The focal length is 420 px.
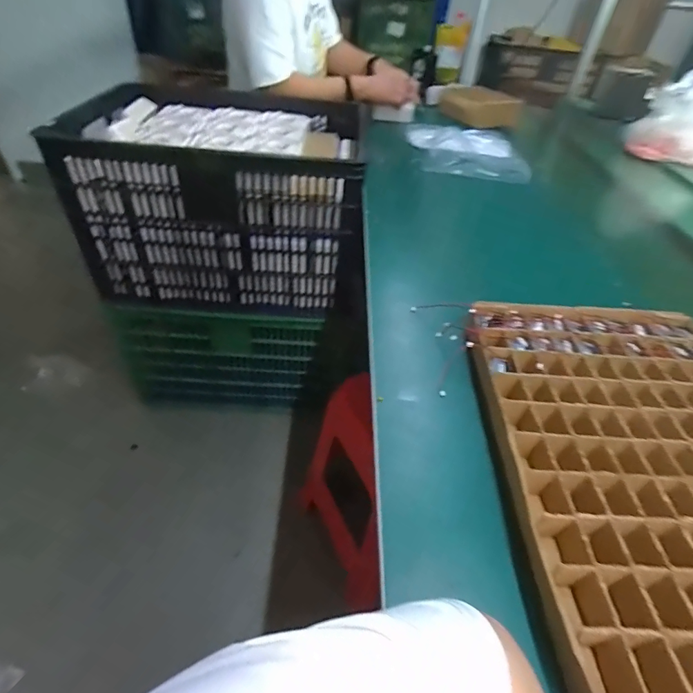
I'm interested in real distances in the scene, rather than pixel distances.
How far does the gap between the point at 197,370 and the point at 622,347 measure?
1109 mm

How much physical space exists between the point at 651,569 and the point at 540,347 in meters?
0.248

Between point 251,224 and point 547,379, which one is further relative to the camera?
point 251,224

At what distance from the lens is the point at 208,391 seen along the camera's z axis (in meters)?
1.323

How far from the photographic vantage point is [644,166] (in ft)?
3.766

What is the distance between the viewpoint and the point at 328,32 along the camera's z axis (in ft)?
4.042

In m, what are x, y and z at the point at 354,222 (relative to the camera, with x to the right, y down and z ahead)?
(0.017, -0.269, 0.903)

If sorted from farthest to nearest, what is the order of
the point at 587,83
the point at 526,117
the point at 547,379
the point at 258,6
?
the point at 587,83
the point at 526,117
the point at 258,6
the point at 547,379

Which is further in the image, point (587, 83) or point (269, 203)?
point (587, 83)

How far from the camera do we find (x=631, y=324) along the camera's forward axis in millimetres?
537

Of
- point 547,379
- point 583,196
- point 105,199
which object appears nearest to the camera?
point 547,379

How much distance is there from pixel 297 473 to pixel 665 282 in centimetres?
95.9

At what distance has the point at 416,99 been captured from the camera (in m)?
1.207

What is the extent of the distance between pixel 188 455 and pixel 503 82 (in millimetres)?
2516

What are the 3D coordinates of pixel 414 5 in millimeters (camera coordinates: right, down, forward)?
(336, -1686, 2055)

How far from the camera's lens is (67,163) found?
75.9 centimetres

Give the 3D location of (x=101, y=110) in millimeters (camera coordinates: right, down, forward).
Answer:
(-535, -514, 905)

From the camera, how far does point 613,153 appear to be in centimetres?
121.0

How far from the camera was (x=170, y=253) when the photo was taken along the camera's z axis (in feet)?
3.064

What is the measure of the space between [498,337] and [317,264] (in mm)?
547

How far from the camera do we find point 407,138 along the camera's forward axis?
1.082 m

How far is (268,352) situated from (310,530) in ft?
1.556

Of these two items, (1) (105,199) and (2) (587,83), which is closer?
(1) (105,199)
